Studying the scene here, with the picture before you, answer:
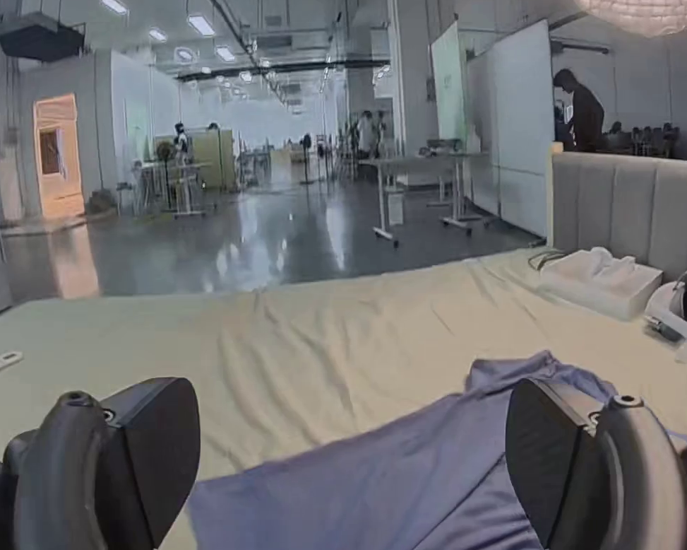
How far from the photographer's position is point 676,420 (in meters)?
0.472

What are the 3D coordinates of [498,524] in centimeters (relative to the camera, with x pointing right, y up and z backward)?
(17.4, -30.1, -39.6)

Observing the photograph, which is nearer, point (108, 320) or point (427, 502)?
point (427, 502)

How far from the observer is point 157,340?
3.070ft

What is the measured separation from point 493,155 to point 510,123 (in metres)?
0.543

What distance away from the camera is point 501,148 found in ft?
11.736

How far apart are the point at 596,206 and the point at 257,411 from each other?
1.099 m

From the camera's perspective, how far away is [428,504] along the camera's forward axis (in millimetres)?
447

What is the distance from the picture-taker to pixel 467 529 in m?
0.399

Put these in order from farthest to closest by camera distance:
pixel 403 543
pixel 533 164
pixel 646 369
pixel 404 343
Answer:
pixel 533 164
pixel 404 343
pixel 646 369
pixel 403 543

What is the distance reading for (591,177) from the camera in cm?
107.1

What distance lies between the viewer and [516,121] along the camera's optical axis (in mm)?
3187

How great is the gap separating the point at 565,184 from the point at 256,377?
3.728 feet

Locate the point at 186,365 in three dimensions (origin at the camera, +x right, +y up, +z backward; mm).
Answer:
(-337, -204, -821)

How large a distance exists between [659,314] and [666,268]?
23.8 cm

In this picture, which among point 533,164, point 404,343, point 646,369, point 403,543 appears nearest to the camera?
point 403,543

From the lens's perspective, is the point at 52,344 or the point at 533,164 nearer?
the point at 52,344

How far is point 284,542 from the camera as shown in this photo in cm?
40.7

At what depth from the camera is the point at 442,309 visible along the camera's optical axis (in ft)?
3.287

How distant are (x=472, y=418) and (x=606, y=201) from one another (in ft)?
2.772

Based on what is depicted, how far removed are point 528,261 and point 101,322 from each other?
4.425ft

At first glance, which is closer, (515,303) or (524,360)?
(524,360)

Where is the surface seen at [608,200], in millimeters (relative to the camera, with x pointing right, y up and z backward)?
(790, 194, -1008)
